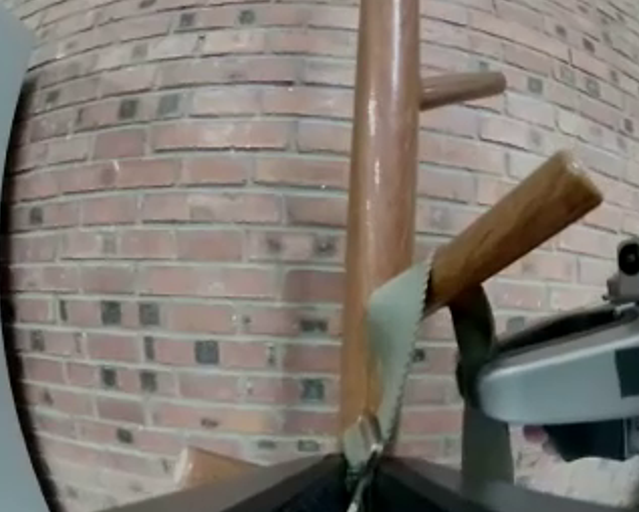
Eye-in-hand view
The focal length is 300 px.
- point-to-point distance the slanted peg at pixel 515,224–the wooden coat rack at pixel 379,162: 0.066 m
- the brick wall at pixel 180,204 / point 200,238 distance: 0.066 m
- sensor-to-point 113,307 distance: 0.480 m
